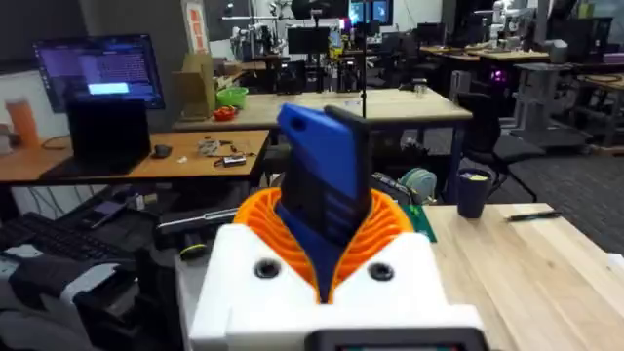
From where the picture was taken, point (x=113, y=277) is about 38.0 cm away.
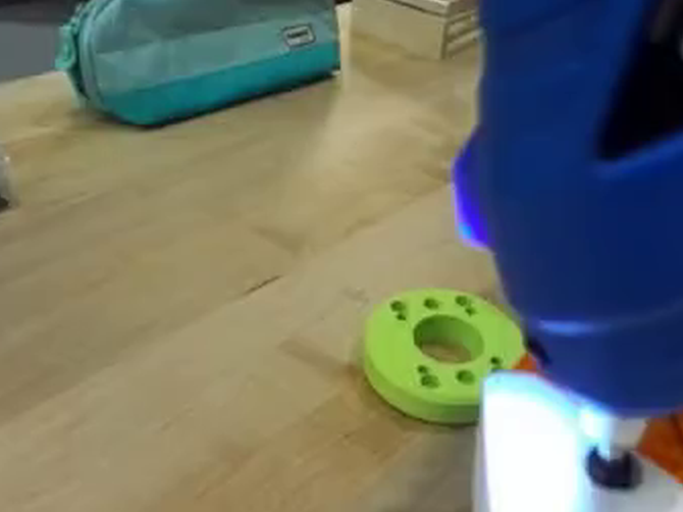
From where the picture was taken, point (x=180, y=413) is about 36.3 cm away.
